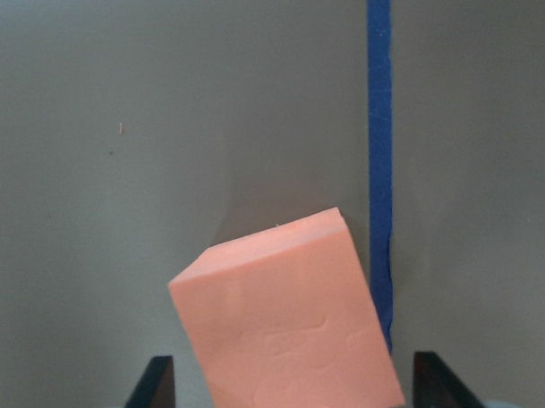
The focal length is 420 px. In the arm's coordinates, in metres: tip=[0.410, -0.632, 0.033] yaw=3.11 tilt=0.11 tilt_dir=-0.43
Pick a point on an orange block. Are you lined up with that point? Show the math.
Orange block: pixel (277, 312)
Going straight down, the gripper lands at: (291, 365)
Offset right in the picture ~ -0.003 m
Offset up in the picture ~ 0.028 m
Picture right, in the arm's axes = (cos(yaw), sin(yaw)) = (cos(3.11), sin(3.11)) = (-1.000, 0.032)
Picture up, in the arm's axes = (-sin(yaw), cos(yaw)) = (-0.032, -1.000)
Move = offset right * picture right + offset up * picture up = -0.003 * (-1.000, 0.032) + 0.028 * (-0.032, -1.000) = (0.002, -0.028) m
Target = tip + move = (0.410, -0.632) + (0.002, -0.028) = (0.412, -0.660) m
Distance to move = sqrt(0.002**2 + (-0.028)**2) = 0.028 m
Lined up (within 0.02 m)? 0.028 >= 0.02, so no
